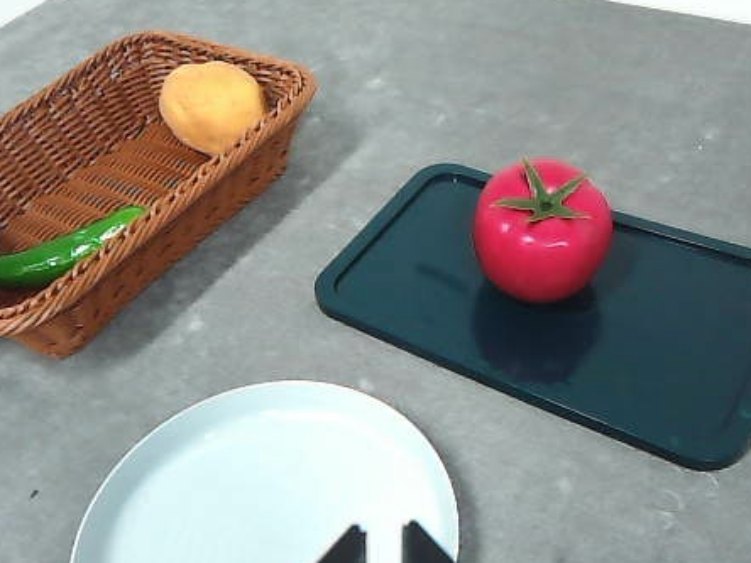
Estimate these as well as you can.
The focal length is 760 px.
Input: Say which is nearer to the lens: the green pepper at (38, 266) or the tomato at (542, 224).
Output: The tomato
Input: the tomato at (542, 224), width
Output: ~75 mm
